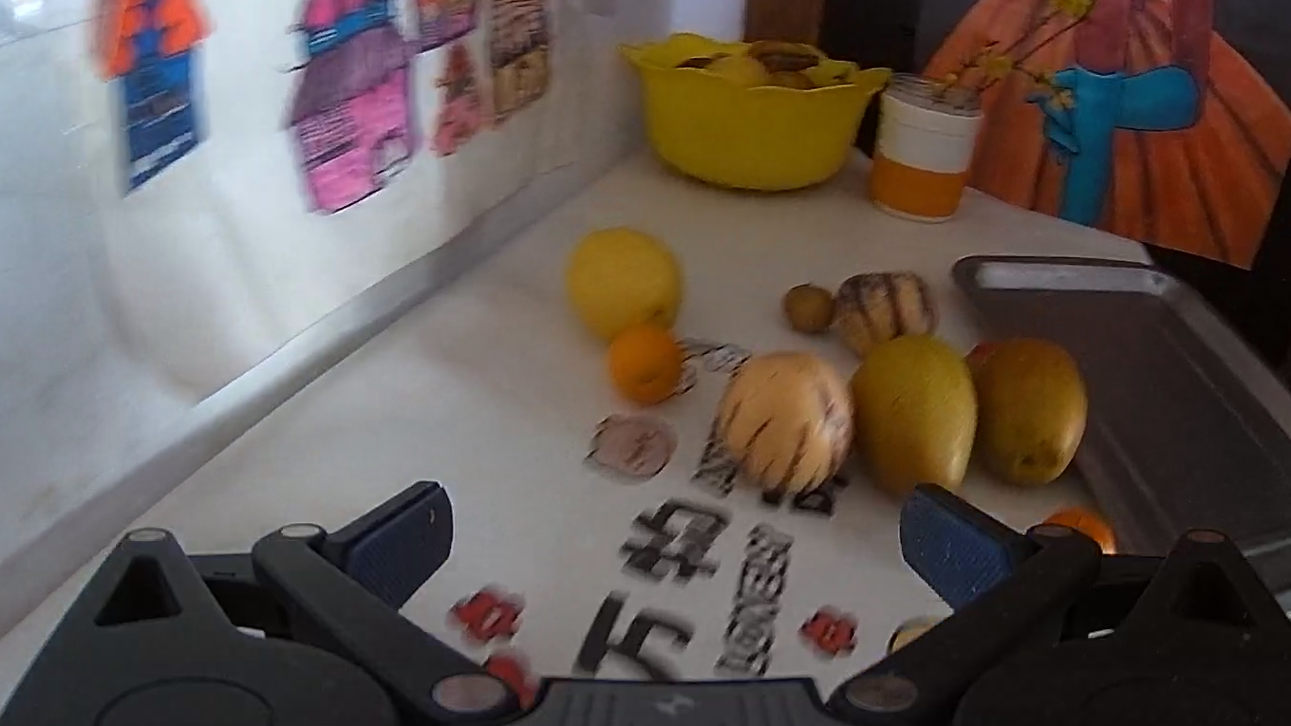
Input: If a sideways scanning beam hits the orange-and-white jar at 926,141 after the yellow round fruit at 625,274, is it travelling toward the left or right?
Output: Right
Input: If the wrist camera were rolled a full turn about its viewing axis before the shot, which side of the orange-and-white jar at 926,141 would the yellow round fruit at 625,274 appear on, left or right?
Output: Left
